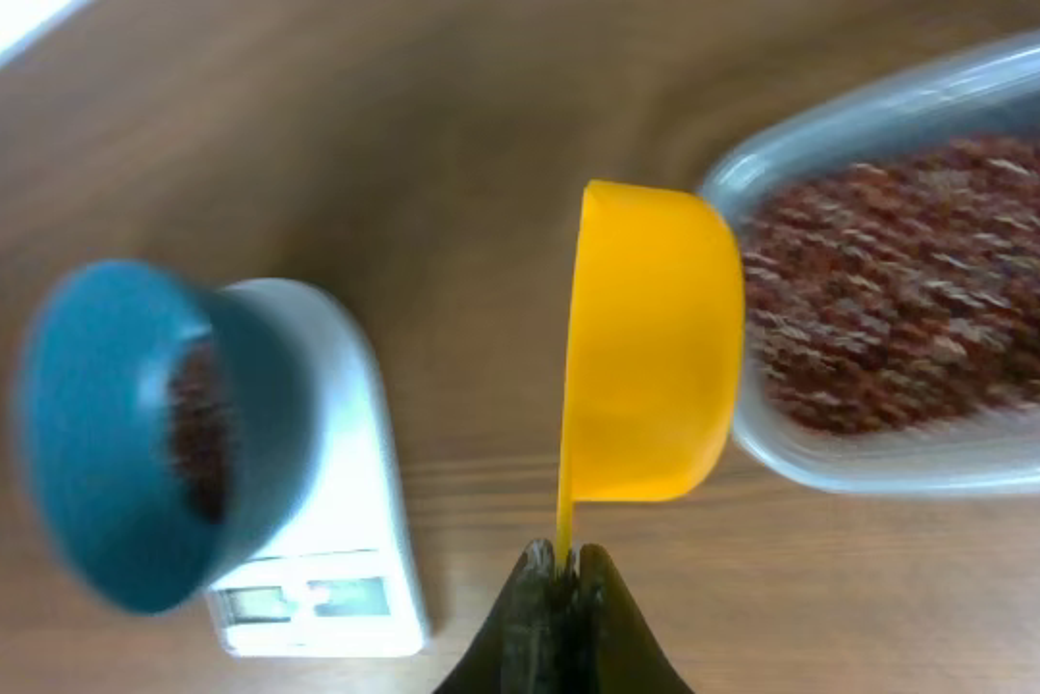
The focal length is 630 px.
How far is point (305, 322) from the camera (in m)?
0.333
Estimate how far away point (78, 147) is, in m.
0.479
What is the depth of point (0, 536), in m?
0.534
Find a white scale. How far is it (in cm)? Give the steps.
Pixel: (320, 598)
Edges: (316, 290), (316, 656)
Span in pixels = 656 - 290 = 366 px
Actual span ≈ 21.3 cm
Depth = focal length × actual span / span in pixels = 630 × 21.3 / 366 = 36.7 cm
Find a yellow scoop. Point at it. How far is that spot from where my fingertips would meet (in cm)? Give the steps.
Where the fingertips would meet: at (572, 575), depth ≈ 9.5 cm
Yellow scoop: at (653, 340), depth ≈ 9.7 cm
Ahead = object depth - fingertip depth = 9.7 - 9.5 = 0.2 cm
Right of the fingertips ≈ 1.3 cm
Down from the fingertips ≈ -3.6 cm
Straight-line distance = √(ahead² + right² + down²) = √(0.2² + 1.3² + (-3.6)²) = 3.8 cm
